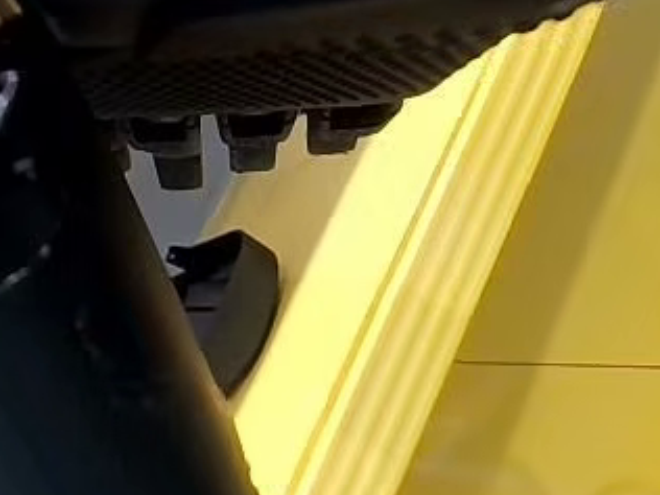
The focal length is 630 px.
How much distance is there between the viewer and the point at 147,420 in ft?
0.190

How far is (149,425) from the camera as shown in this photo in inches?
2.29

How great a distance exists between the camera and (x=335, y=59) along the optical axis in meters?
0.069

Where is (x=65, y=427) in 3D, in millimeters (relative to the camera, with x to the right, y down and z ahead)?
(-24, 16, 52)

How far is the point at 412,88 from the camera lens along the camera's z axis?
84 mm

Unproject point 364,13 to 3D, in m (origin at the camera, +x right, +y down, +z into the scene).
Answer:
(0.002, -0.020, 0.059)

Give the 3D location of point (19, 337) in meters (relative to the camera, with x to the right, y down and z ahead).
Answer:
(-0.026, 0.007, 0.049)

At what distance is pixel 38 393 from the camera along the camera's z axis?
0.164 feet

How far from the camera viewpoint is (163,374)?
0.060 metres

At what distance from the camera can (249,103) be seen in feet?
0.266

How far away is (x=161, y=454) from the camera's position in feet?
0.195

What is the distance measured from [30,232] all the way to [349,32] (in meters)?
0.034

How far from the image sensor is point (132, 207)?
2.47 inches
